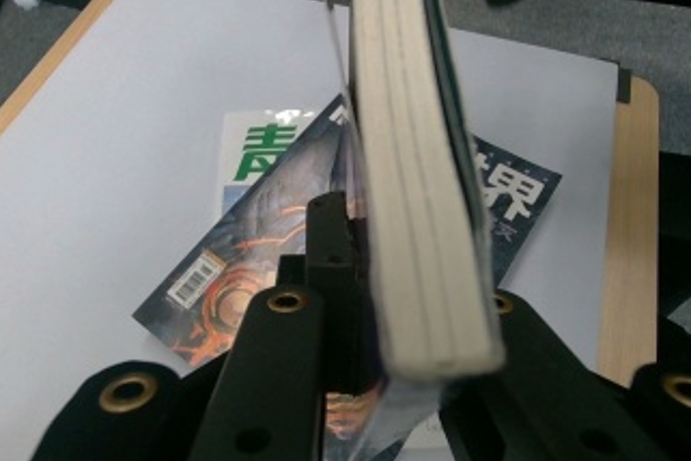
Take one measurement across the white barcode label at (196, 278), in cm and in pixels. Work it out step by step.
True span ≈ 3.8 cm
Edge pixels: (177, 301), (216, 257)
Span in pixels = √((216 - 177)² + (301 - 257)²) = 59 px
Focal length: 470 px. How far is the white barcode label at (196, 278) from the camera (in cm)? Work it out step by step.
Distance = focal length × true span / span in pixels = 470 × 3.8 / 59 = 30.3 cm
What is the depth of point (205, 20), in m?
0.47
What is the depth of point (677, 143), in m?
1.18
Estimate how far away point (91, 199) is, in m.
0.37
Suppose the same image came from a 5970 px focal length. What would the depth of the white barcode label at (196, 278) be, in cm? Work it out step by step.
Distance = focal length × true span / span in pixels = 5970 × 3.8 / 59 = 384.5 cm
